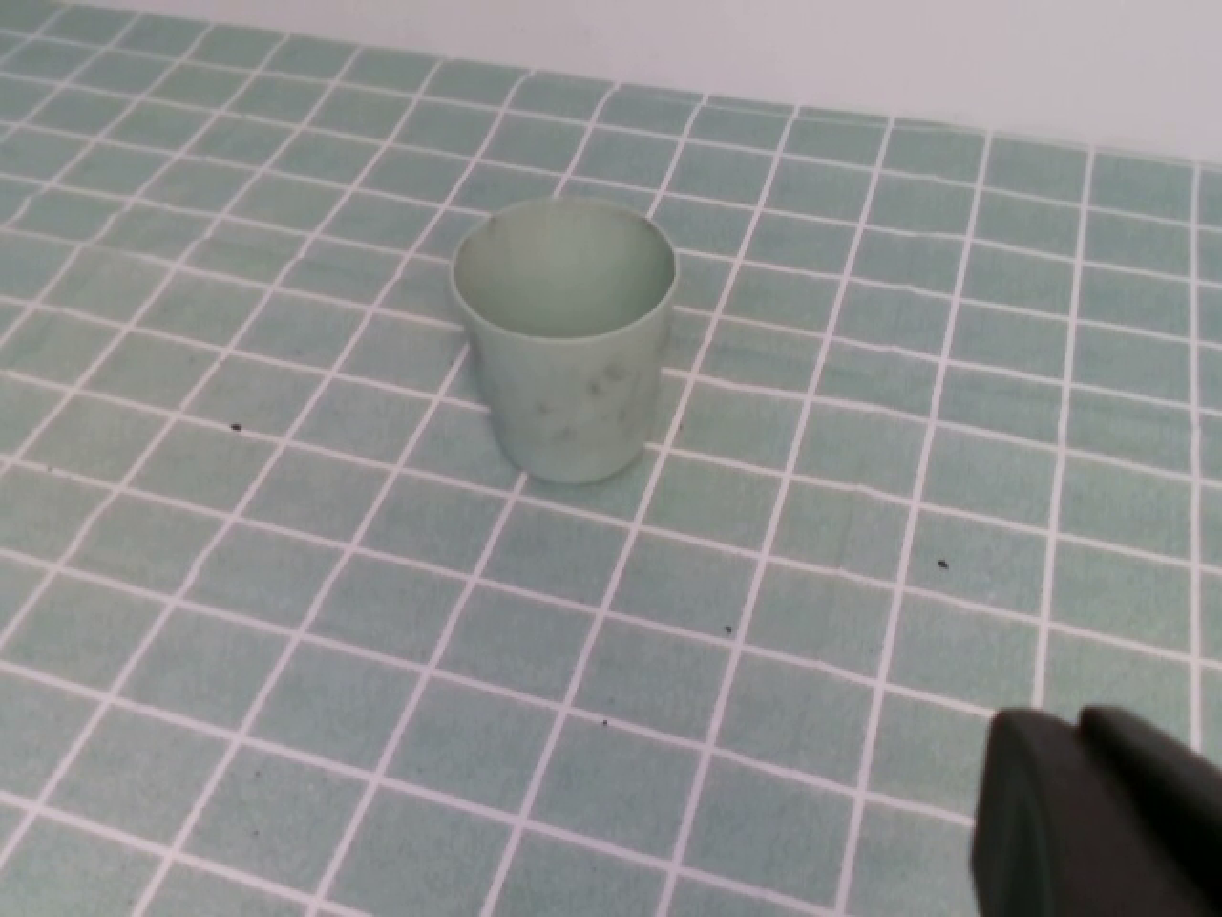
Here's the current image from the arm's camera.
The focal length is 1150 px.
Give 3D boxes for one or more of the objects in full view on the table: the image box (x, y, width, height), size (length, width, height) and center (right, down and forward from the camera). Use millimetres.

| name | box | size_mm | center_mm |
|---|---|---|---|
| pale green cup | [451, 199, 227, 284] | [75, 74, 86] | [-16, -36, 426] |

